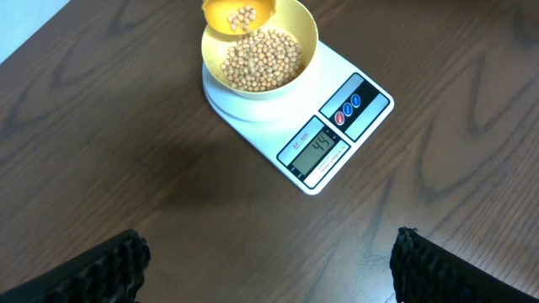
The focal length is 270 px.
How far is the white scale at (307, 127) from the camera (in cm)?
33.4
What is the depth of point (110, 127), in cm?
36.1
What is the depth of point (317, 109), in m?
0.317
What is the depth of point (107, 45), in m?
0.397
